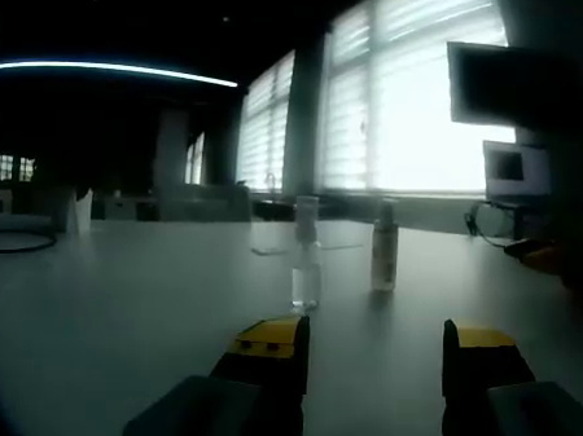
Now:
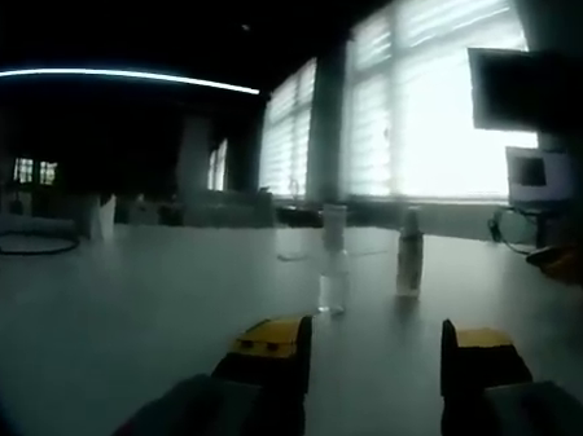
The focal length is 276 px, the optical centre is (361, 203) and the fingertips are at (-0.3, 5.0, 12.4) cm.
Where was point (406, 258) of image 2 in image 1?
[380, 251]
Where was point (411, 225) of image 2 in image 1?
[386, 218]
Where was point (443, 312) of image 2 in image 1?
[420, 306]
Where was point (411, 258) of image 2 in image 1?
[385, 250]
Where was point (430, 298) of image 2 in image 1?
[406, 291]
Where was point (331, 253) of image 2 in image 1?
[303, 246]
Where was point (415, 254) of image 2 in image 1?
[389, 246]
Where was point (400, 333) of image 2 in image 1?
[376, 327]
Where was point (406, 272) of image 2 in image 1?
[380, 265]
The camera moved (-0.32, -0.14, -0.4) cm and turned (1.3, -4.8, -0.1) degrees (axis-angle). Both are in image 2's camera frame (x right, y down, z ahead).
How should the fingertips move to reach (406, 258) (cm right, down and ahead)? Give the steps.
Same point in image 1: (380, 251)
Lens distortion: small
With the camera's turn undone = (380, 251) rotated by (-1.3, 4.8, 0.1) degrees = (403, 258)
Parallax in x = 403 − 406 = -3 px, too small to triangulate
Depth ≈ 34.7 cm
Right of the camera ≈ 5.7 cm
Down from the camera ≈ 7.1 cm
Offset = (right, down, depth) − fingertips = (5.7, 7.1, 34.7) − (-0.3, 5.0, 12.4) = (6.0, 2.1, 22.3) cm
If I closed now, would that point be between the fingertips? no
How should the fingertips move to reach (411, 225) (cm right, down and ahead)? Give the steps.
Same point in image 1: (386, 218)
Lens distortion: small
With the camera's turn undone = (386, 218) rotated by (-1.3, 4.8, 0.1) degrees = (410, 225)
Parallax in x = 410 − 411 = -1 px, too small to triangulate
Depth ≈ 35.0 cm
Right of the camera = (x − centre x) × depth ÷ focal length = (411 − 361) × 35.0 ÷ 276 = 6.3 cm
Down from the camera = (y − centre y) × depth ÷ focal length = (225 − 203) × 35.0 ÷ 276 = 2.8 cm
Offset = (right, down, depth) − fingertips = (6.3, 2.8, 35.0) − (-0.3, 5.0, 12.4) = (6.6, -2.2, 22.6) cm
If I closed now, would that point be between the fingertips? no
